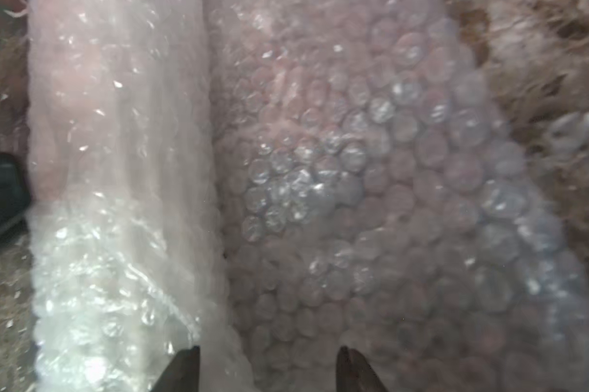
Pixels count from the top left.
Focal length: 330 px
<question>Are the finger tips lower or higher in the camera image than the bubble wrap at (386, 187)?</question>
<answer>lower</answer>
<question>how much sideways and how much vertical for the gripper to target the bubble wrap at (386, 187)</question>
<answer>right by 4.1 cm, up by 3.2 cm</answer>
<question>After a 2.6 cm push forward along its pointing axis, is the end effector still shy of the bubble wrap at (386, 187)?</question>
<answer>yep</answer>
